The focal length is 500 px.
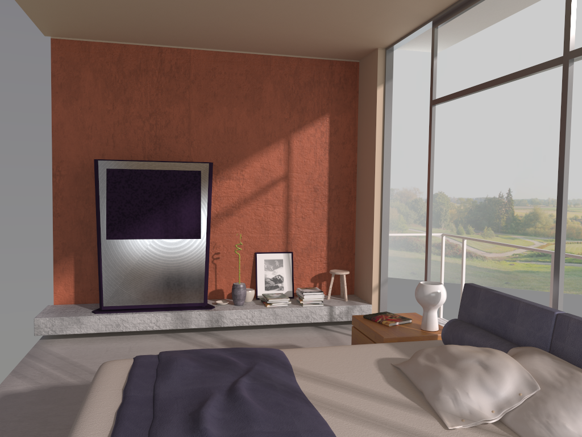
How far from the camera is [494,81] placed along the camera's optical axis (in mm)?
3808

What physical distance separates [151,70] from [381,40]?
2.54m

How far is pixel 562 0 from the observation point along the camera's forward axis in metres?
19.5

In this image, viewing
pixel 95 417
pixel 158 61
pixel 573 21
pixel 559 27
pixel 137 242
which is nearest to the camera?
pixel 95 417

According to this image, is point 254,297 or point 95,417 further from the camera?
point 254,297

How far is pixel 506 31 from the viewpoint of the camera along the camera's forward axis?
20.4 meters

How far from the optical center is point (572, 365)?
2.27 m

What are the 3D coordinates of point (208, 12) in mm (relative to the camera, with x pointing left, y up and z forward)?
(750, 1865, 4574)

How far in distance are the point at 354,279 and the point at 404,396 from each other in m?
3.88

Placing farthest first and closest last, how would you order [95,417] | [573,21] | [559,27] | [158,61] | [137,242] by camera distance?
[559,27] > [158,61] > [137,242] > [573,21] > [95,417]

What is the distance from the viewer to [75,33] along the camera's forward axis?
5257mm

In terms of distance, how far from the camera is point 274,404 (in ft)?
7.48

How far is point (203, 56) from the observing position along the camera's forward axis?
18.8 feet

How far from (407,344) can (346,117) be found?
3543mm

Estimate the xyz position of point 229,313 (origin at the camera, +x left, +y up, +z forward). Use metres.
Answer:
(0.66, -1.02, 5.40)

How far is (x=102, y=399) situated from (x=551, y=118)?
2126 cm

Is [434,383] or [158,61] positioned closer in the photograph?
[434,383]

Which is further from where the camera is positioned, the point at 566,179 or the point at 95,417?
the point at 566,179

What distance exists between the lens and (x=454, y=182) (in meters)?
21.6

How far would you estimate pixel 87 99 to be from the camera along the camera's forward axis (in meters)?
5.49

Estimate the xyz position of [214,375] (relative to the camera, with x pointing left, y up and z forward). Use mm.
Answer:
(396, -811, 2610)

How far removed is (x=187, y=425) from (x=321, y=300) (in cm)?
398

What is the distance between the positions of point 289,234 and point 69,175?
8.41 ft
